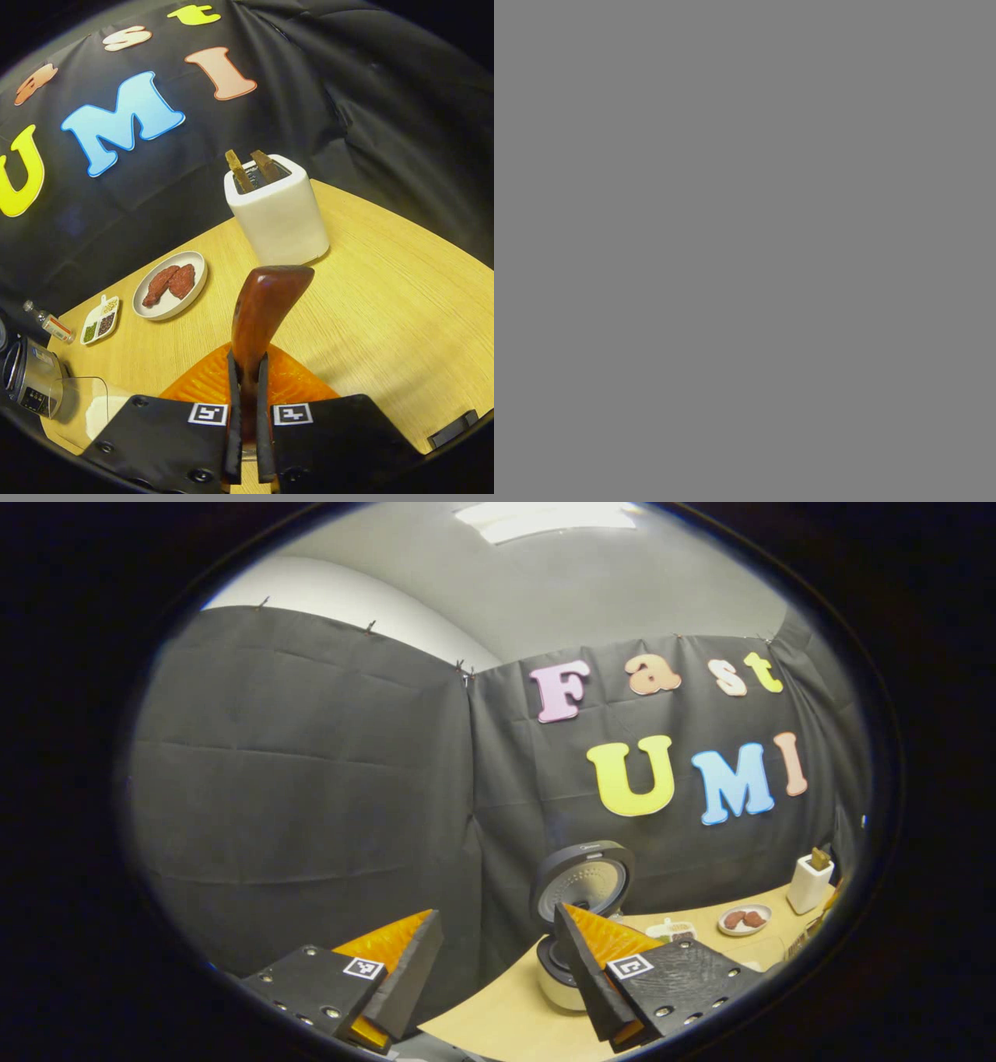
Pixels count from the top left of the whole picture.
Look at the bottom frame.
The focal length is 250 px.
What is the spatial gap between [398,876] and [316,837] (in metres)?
0.326

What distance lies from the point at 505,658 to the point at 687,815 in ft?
11.417

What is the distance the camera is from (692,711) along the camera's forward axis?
766 mm

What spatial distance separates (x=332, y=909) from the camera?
0.529m

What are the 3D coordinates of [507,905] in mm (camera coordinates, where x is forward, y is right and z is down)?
(992, 42, 610)

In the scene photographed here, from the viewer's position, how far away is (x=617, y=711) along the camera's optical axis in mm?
933

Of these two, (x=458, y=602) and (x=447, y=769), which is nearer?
(x=447, y=769)

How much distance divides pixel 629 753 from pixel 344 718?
1076mm

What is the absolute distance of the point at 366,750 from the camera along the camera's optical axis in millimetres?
787

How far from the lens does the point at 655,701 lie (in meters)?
0.855

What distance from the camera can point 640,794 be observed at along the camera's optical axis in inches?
32.84

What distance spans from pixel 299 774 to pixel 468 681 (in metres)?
1.171

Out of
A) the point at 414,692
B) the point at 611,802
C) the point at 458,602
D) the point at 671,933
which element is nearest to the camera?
the point at 671,933

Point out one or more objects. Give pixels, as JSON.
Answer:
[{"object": "pale wooden tabletop", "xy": [513, 1007]}]

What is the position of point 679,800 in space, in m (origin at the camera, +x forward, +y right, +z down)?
(0.760, 0.683, 0.068)

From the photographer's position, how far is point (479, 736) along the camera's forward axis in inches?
48.68

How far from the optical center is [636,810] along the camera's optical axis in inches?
32.09

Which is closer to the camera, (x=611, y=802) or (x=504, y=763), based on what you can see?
(x=611, y=802)
